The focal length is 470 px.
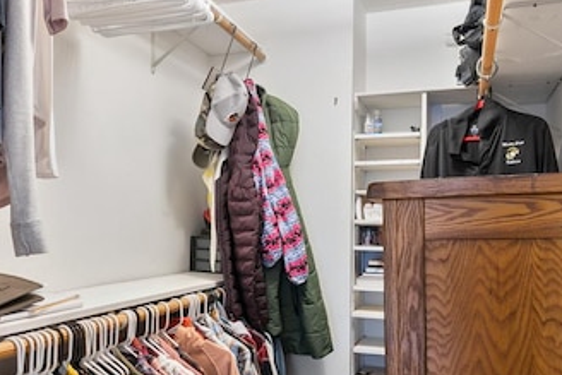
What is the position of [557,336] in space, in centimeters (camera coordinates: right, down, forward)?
(45, 24, 73)

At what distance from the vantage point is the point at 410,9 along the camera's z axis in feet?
8.77

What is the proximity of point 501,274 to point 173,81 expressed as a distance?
6.34ft

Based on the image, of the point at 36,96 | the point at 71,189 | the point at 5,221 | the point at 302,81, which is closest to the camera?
the point at 36,96

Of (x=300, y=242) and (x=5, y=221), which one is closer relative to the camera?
(x=5, y=221)

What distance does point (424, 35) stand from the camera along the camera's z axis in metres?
2.64

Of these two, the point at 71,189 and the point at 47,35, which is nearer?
the point at 47,35

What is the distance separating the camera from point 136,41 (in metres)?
2.13

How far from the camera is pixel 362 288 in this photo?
228 centimetres

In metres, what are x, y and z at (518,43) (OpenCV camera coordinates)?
(0.82, -0.49, 1.69)

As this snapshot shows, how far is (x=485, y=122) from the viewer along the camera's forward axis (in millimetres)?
2037

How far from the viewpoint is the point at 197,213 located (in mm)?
2501

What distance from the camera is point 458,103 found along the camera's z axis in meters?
2.47

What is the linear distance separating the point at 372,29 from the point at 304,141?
805 mm

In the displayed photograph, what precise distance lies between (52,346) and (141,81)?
51.9 inches

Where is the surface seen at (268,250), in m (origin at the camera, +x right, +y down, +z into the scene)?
(-0.05, 0.29, 2.04)

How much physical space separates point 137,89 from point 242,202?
0.67 meters

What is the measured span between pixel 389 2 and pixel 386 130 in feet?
2.17

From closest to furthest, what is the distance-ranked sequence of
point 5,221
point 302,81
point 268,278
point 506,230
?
point 506,230 → point 5,221 → point 268,278 → point 302,81

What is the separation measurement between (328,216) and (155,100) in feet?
3.24

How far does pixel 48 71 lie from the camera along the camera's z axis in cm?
105

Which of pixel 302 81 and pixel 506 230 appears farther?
pixel 302 81

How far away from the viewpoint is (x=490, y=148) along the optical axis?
2.02 meters
